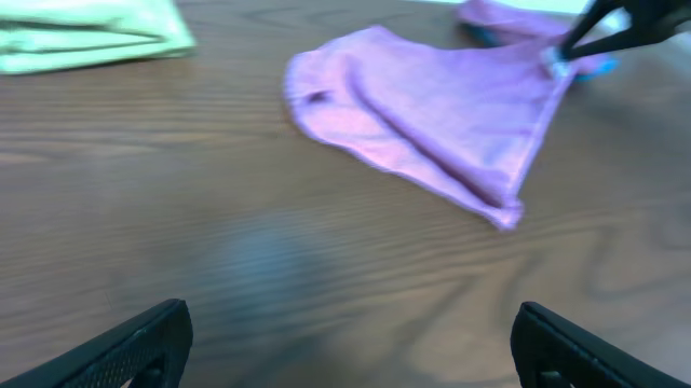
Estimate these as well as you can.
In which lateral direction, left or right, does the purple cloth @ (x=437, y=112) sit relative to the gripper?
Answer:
right
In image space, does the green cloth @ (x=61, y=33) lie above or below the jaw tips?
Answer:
above
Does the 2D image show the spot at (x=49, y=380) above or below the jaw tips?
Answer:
below
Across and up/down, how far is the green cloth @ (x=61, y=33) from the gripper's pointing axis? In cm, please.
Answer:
left by 24.8 centimeters and up by 6.5 centimeters
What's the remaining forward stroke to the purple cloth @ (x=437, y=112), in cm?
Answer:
about 32.5 centimeters
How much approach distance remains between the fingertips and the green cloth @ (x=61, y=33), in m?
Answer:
about 0.259 meters
